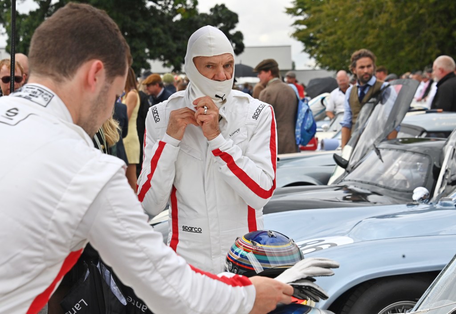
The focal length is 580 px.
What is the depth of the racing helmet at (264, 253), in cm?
241.2
